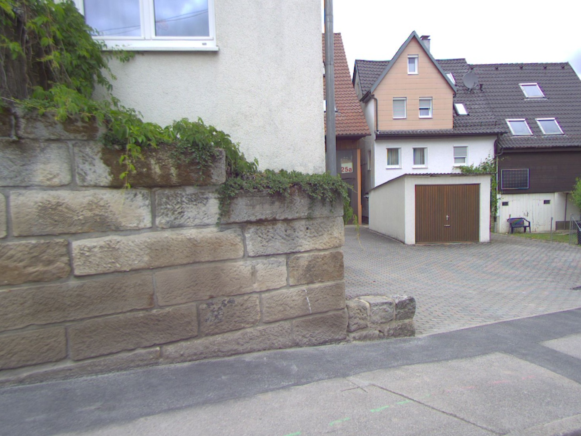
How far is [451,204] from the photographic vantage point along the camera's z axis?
579 inches

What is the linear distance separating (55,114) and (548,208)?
85.0 feet

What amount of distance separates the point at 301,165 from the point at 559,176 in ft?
78.1

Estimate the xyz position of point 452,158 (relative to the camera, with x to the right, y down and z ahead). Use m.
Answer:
(9.17, -3.24, 22.35)

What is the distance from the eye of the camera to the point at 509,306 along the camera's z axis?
6.24 m

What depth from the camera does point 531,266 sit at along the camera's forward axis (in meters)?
10.3

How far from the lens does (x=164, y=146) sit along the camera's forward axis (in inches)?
127

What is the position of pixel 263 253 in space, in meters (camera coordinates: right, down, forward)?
(-0.26, 0.32, 3.72)

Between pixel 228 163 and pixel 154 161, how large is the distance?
774 mm

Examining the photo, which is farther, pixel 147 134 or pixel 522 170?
pixel 522 170

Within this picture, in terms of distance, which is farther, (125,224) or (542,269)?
(542,269)

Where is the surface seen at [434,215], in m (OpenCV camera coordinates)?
(5.36, -0.09, 14.69)

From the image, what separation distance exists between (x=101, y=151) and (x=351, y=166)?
19.6 meters

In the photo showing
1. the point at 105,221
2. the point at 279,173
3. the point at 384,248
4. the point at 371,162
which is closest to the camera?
the point at 105,221

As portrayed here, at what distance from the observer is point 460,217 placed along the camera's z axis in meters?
14.8

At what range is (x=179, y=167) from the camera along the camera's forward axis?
332 centimetres

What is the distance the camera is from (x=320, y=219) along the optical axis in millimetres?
3982

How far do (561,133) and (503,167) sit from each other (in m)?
4.01

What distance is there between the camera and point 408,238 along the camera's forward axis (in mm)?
14610

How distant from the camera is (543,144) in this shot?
21918mm

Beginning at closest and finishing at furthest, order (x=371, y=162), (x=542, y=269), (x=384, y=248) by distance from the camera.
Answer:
(x=542, y=269), (x=384, y=248), (x=371, y=162)

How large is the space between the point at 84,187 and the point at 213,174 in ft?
3.32

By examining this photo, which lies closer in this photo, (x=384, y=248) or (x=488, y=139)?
(x=384, y=248)
